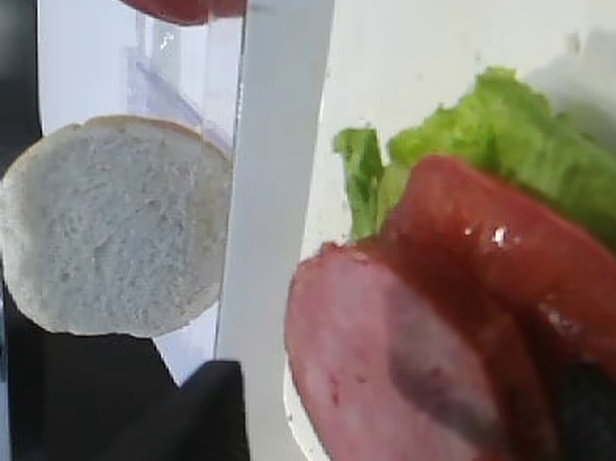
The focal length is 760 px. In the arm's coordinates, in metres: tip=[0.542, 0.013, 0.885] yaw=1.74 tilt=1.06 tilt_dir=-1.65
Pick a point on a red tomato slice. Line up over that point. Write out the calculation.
Red tomato slice: at (566, 288)
Where the gripper would land: (448, 408)
Offset right in the picture: about 0.010 m
Offset up in the picture: about 0.021 m
Picture right, in the arm's axes = (cos(yaw), sin(yaw)) = (cos(1.74), sin(1.74)) = (-0.168, 0.986)
Picture up, in the arm's axes = (-sin(yaw), cos(yaw)) = (-0.986, -0.168)
Move = offset right * picture right + offset up * picture up = 0.010 * (-0.168, 0.986) + 0.021 * (-0.986, -0.168) = (-0.022, 0.006) m
New position = tip + move = (0.542, 0.013) + (-0.022, 0.006) = (0.520, 0.019) m
Distance to move = sqrt((-0.022)^2 + 0.006^2) = 0.023 m
Lined up already (within 0.02 m)? 0.023 >= 0.02, so no
